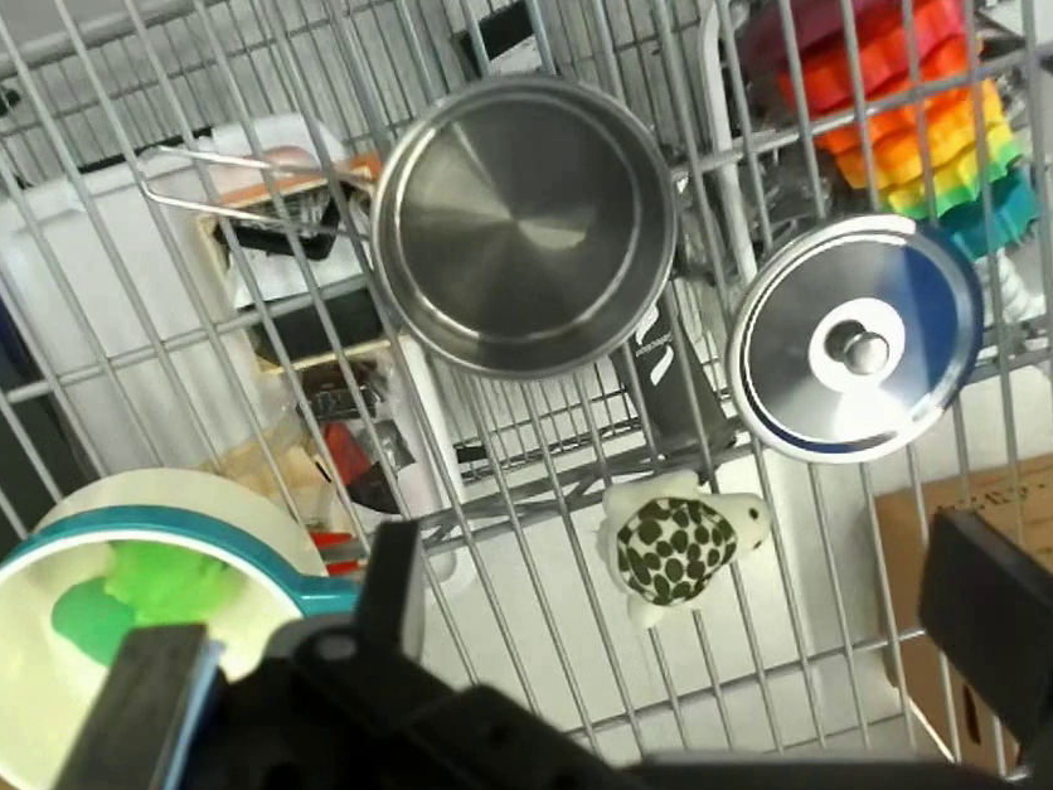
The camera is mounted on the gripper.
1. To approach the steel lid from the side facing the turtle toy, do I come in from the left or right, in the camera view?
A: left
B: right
A
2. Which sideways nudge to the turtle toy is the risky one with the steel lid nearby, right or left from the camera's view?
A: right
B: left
A
